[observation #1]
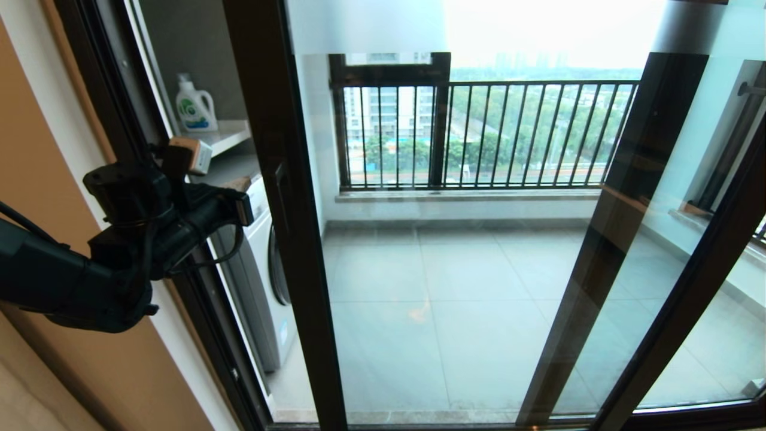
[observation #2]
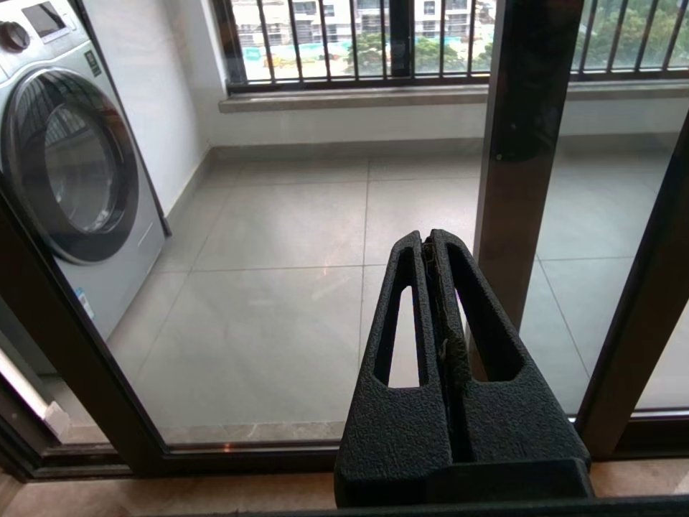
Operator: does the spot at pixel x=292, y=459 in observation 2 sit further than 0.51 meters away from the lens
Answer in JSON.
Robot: {"answer": true}
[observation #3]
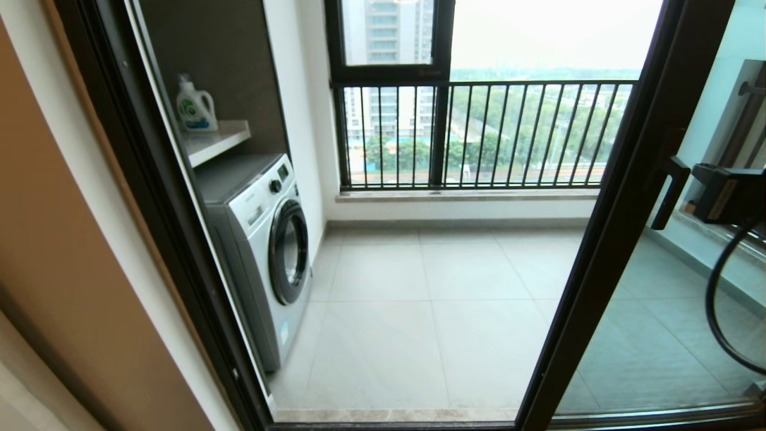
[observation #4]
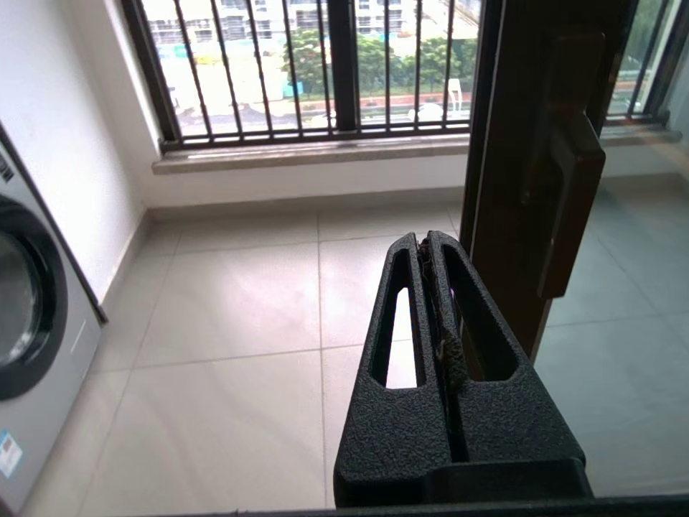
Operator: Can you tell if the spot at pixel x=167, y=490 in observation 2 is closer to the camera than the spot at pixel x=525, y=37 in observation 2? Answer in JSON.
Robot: {"answer": false}
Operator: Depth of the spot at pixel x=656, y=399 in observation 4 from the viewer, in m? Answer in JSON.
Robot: {"answer_m": 1.31}
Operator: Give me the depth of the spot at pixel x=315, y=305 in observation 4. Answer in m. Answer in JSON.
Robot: {"answer_m": 1.73}
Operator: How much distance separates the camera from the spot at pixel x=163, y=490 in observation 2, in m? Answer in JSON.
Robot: {"answer_m": 1.02}
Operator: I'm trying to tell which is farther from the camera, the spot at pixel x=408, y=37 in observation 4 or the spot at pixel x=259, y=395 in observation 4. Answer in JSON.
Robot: {"answer": "spot at pixel x=408, y=37 in observation 4"}
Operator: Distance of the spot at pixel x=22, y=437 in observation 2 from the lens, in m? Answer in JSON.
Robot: {"answer_m": 1.03}
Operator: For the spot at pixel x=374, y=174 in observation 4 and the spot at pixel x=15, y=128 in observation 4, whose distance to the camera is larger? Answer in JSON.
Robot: {"answer": "spot at pixel x=374, y=174 in observation 4"}
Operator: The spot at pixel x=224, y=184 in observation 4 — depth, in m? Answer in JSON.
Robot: {"answer_m": 2.15}
